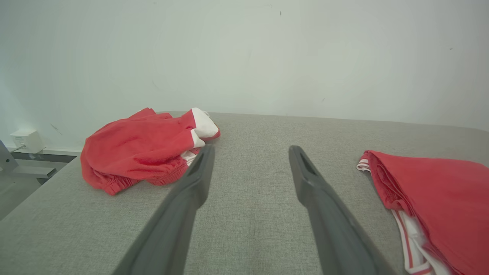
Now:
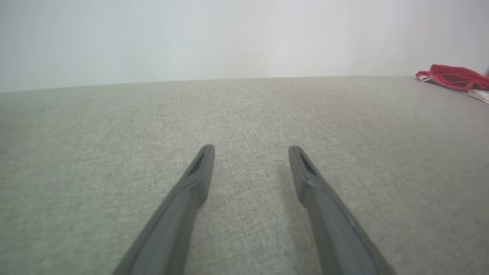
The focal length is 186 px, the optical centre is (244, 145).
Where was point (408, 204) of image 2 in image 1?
[368, 178]
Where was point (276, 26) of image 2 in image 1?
[340, 82]
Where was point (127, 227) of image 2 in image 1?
[272, 162]
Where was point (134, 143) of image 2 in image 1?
[268, 142]
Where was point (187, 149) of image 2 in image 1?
[286, 147]
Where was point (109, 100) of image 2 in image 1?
[250, 124]
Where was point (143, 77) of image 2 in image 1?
[247, 109]
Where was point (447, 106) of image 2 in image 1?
[450, 151]
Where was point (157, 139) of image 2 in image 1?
[275, 142]
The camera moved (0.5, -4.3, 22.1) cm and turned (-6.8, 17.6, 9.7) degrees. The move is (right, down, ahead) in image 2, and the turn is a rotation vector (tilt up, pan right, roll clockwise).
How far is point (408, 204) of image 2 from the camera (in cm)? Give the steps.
In image 1: (368, 178)
Lens distortion: too large to triangulate
Estimated depth ≈ 10.1 cm
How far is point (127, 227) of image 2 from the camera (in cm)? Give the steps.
In image 1: (272, 162)
Lens distortion: small
Corrected for the turn = (272, 162) rotated by (6.8, -17.6, -9.7) degrees = (215, 140)
Shift in x = 215 - 127 = 88 px
Pixels from centre = 215 - 244 = -29 px
Depth = (focal length × move right - pixels from centre × move ahead) / shift = (186 × 0.5 - (-29) × 22.1) / 88 = (93 - (-640.9)) / 88 = 733.9 / 88 = 8.3 cm
